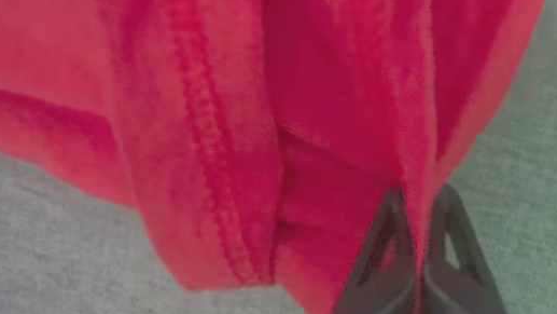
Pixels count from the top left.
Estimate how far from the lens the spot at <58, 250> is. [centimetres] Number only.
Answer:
15.1
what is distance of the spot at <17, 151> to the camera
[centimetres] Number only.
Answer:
13.7
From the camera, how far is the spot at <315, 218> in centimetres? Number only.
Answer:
11.1
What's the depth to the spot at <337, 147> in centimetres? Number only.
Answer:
10.6
